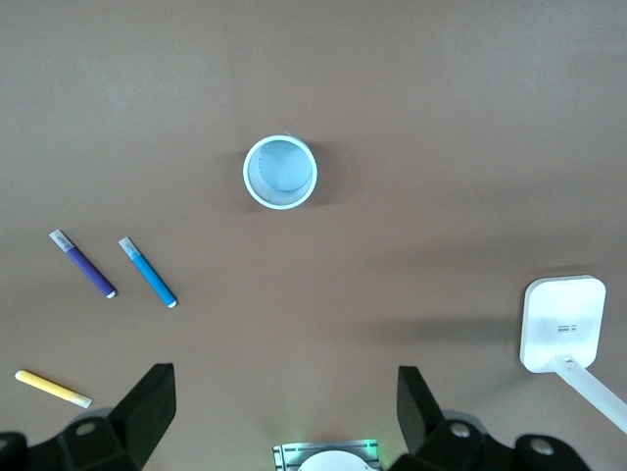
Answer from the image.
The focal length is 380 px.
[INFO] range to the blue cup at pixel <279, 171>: 21.9 inches
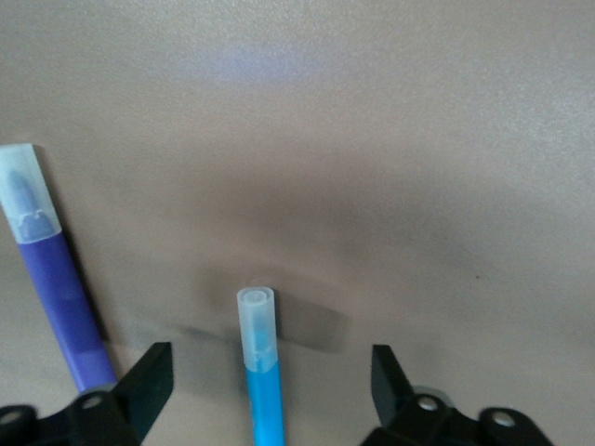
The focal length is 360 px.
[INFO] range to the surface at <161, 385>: 5.4 inches
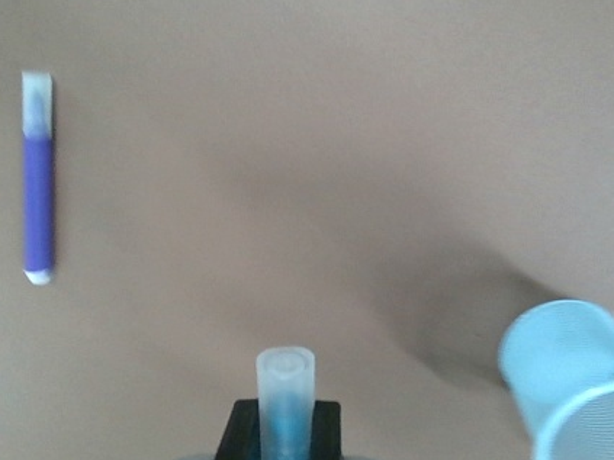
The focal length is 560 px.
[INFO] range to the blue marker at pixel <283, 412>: 5.7 inches
